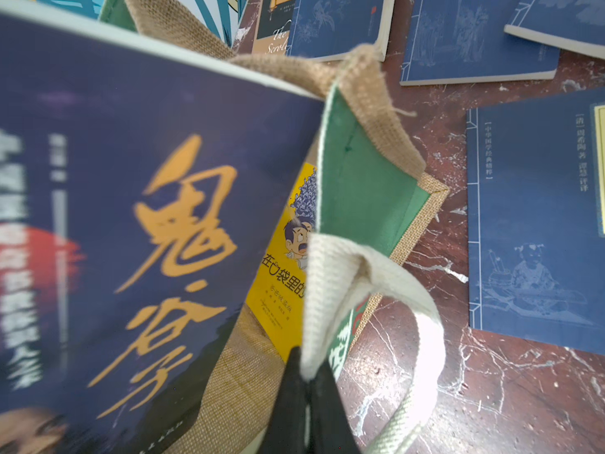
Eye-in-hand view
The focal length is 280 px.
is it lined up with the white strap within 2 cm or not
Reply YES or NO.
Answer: NO
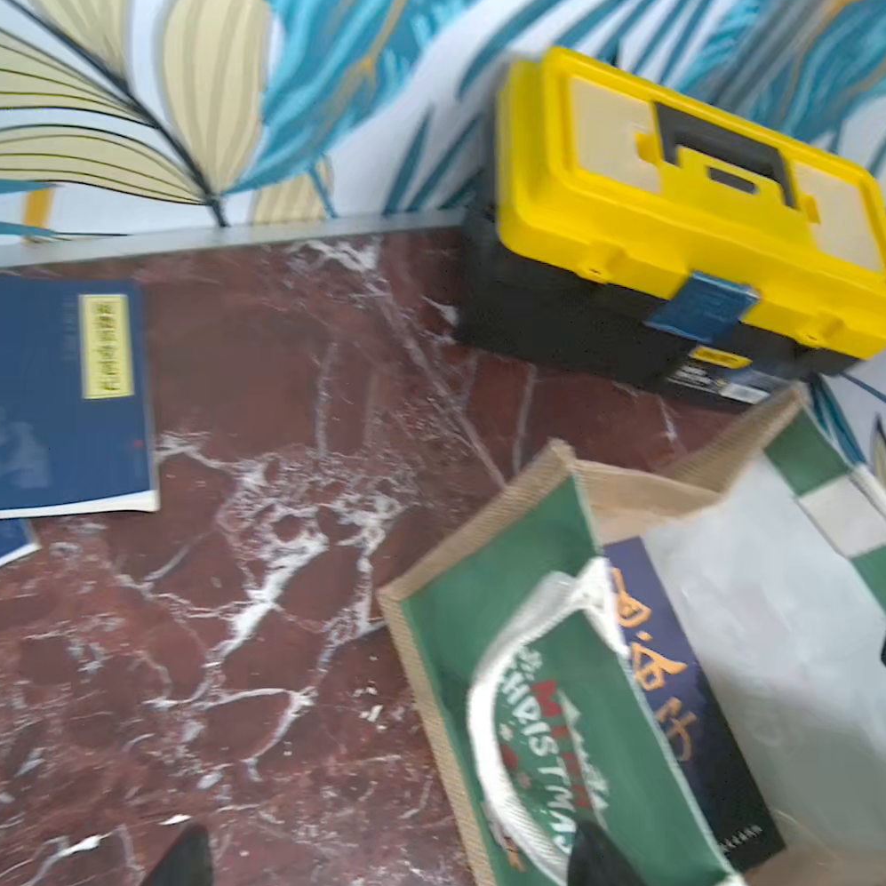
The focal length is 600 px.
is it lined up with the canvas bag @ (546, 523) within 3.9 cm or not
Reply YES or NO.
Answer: NO
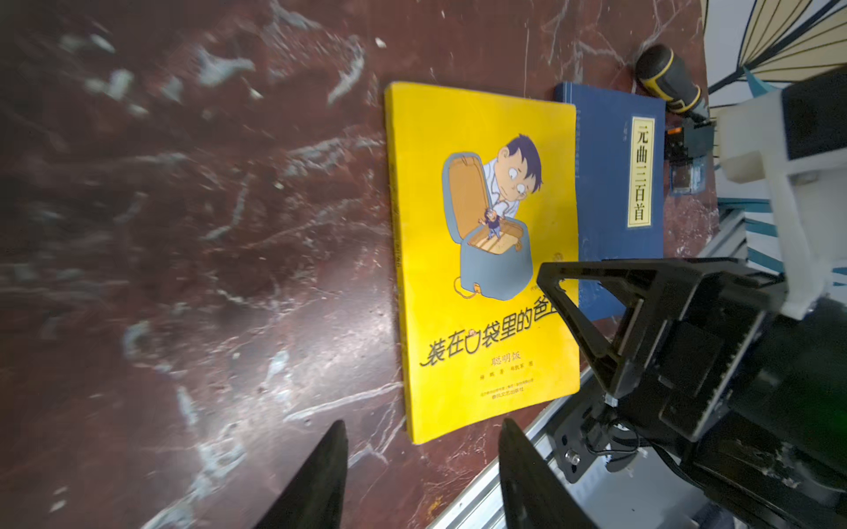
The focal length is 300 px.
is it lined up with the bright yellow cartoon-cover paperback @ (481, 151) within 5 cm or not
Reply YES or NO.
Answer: NO
